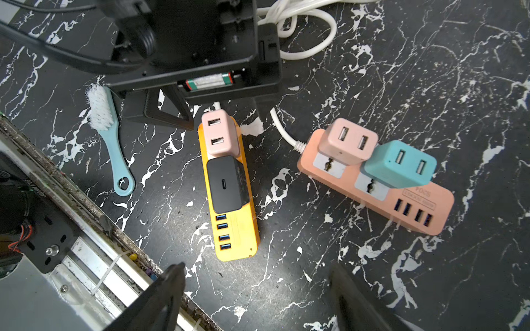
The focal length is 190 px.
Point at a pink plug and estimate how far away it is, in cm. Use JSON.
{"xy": [220, 134], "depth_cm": 18.1}
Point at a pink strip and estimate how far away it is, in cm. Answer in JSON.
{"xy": [439, 197], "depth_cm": 19.6}
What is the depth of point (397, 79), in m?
0.244
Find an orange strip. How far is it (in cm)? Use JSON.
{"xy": [237, 228], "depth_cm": 21.0}
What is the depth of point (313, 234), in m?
0.233
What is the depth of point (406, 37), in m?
0.250
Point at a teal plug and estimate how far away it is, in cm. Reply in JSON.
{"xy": [399, 163], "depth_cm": 16.1}
